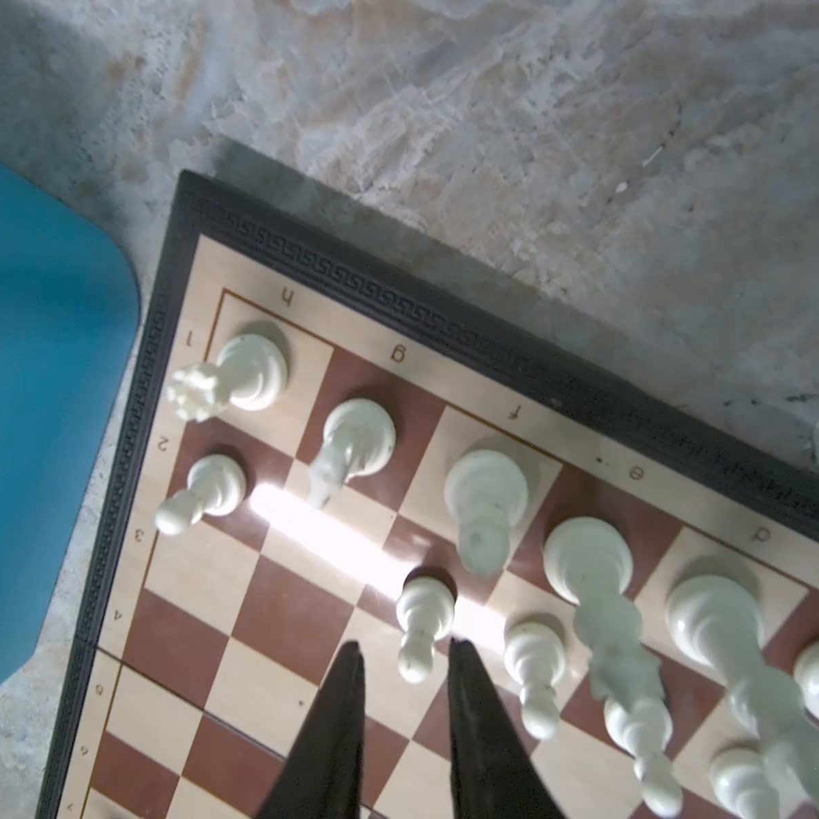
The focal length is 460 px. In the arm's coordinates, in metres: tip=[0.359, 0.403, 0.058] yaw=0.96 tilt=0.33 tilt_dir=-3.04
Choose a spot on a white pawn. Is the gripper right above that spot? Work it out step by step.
White pawn: pixel (422, 616)
Where the gripper would land: (421, 585)
Error right in the image ≈ 0.000 m
Error up in the image ≈ -0.007 m
Image right, in the arm's axes = (cos(yaw), sin(yaw)) = (cos(0.96), sin(0.96)) = (0.574, 0.819)
Image up, in the arm's axes = (-sin(yaw), cos(yaw)) = (-0.819, 0.574)
Move = error right · image right + error up · image up = 0.000 · (0.574, 0.819) + (-0.007) · (-0.819, 0.574) = (0.006, -0.004) m
New position = tip + move = (0.359, 0.403) + (0.006, -0.004) = (0.365, 0.399) m
Distance to move = √(0.006² + (-0.004)²) = 0.007 m
Lined up (within 0.02 m)? 0.007 < 0.02, so yes
